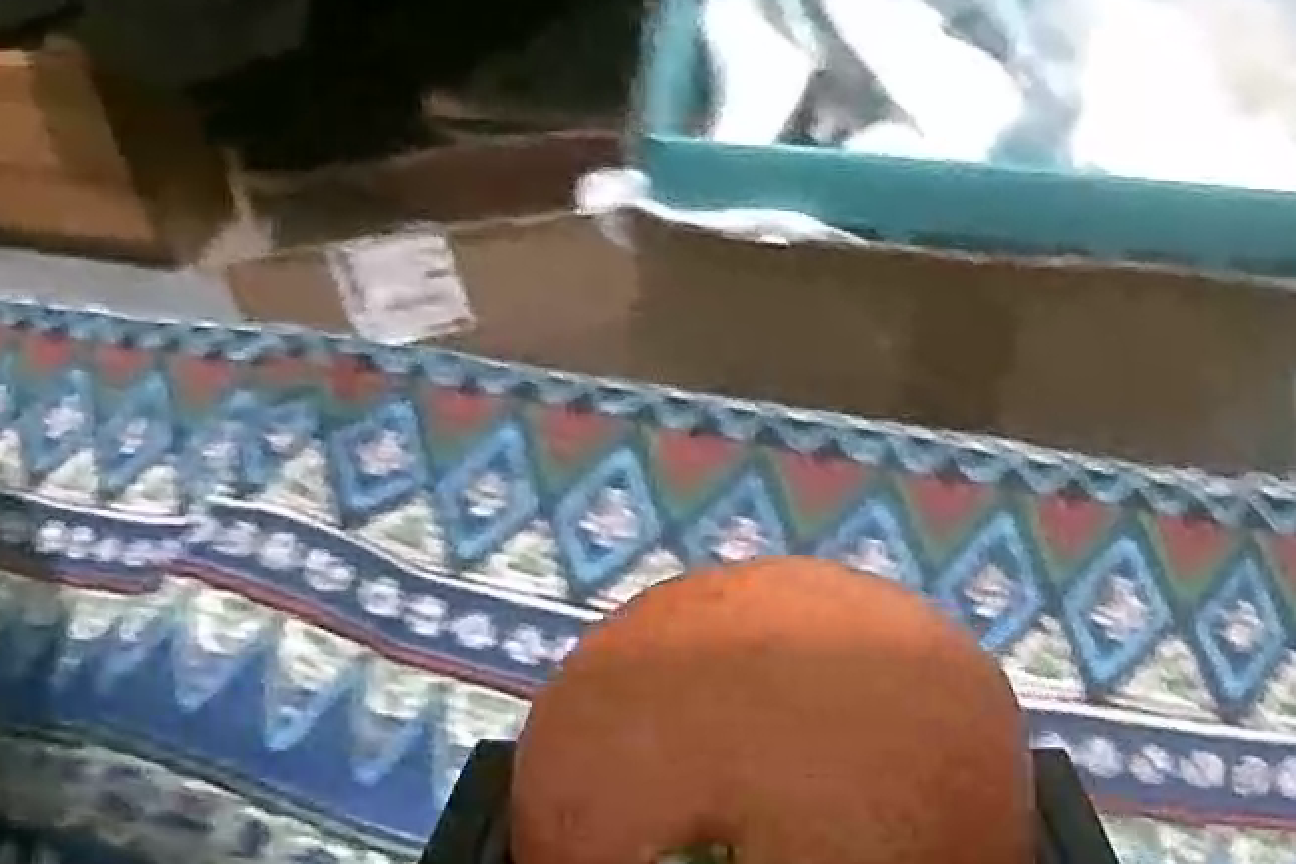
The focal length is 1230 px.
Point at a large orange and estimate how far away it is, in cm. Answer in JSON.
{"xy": [769, 789], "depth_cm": 8.9}
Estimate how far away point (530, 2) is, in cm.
67.4
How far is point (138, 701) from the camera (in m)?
0.29
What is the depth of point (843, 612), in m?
0.10
